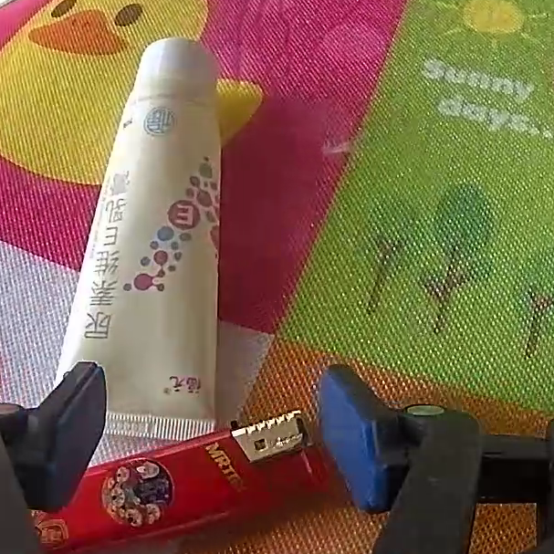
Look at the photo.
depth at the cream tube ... 18 centimeters
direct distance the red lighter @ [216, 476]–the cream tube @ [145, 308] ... 5 centimeters
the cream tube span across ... 4 centimeters
